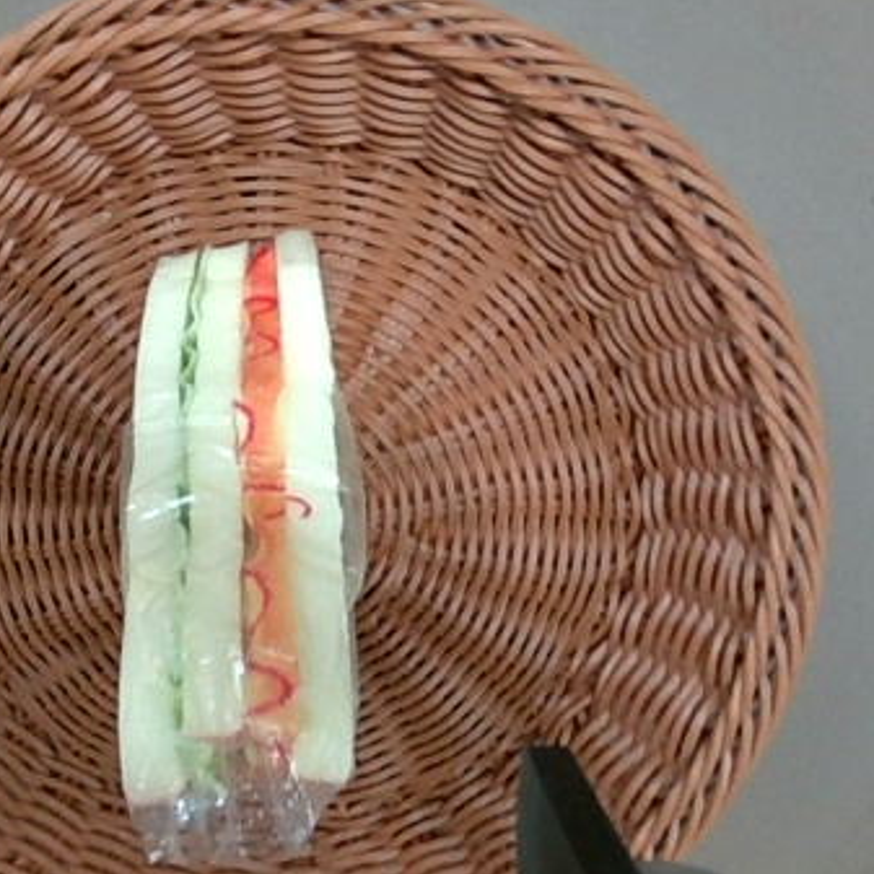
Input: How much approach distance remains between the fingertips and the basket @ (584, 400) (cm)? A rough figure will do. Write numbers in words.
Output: fifteen centimetres
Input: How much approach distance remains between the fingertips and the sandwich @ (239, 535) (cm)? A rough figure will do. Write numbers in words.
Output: six centimetres
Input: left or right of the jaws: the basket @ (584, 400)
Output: right
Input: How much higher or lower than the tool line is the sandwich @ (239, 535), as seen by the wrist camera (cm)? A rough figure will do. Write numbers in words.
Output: two centimetres up
